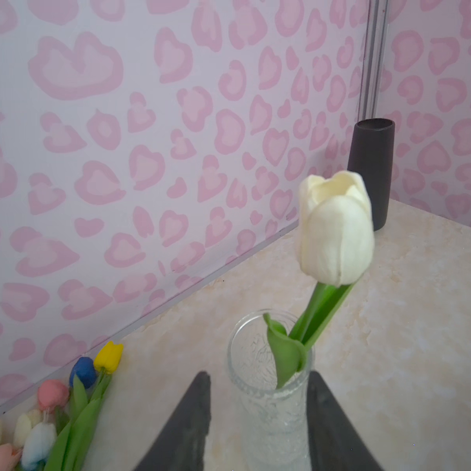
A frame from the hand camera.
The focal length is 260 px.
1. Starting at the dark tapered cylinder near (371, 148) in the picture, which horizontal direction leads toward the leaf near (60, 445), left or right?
left
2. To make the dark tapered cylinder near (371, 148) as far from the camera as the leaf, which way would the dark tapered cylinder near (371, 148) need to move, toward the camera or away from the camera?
toward the camera
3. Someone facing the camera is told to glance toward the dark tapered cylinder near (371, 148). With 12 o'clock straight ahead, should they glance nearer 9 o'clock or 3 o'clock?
9 o'clock
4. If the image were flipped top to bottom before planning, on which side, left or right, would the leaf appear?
left
